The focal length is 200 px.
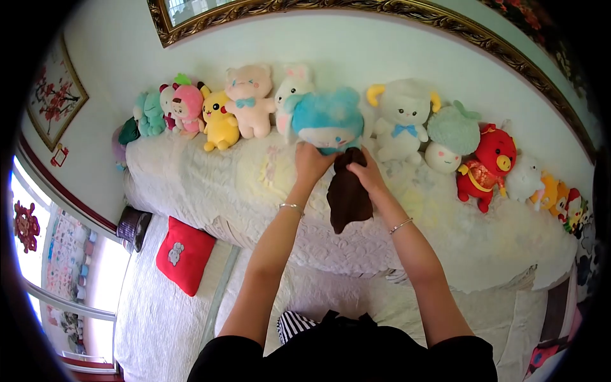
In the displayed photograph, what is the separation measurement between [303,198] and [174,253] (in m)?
0.92

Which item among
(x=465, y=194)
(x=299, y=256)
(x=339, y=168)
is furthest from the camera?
(x=299, y=256)

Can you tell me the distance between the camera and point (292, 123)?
0.41m

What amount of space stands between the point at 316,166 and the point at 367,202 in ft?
0.49

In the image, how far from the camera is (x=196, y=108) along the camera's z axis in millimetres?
575

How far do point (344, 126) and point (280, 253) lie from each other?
0.912ft

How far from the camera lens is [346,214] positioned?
45.9 centimetres

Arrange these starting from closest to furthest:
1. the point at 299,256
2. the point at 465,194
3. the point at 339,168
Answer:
1. the point at 339,168
2. the point at 465,194
3. the point at 299,256

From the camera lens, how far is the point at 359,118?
0.36 m

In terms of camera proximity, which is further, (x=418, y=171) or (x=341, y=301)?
(x=341, y=301)

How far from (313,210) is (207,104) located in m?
0.52

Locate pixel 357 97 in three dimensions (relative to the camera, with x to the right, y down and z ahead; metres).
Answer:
(0.089, -0.188, 0.333)

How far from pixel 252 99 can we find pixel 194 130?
0.35 meters

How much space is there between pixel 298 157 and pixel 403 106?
288mm

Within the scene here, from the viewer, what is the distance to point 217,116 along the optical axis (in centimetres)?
57.6

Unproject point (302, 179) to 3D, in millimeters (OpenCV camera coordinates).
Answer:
(-20, -36, 430)

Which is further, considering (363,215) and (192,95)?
(192,95)

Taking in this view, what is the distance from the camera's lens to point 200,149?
0.66 m

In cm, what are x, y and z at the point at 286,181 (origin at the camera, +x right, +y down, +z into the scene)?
(-7.2, -4.2, 57.5)

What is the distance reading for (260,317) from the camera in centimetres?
25.7

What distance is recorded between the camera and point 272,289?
0.34 meters

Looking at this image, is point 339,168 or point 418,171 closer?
point 339,168

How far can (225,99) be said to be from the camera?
1.808 feet
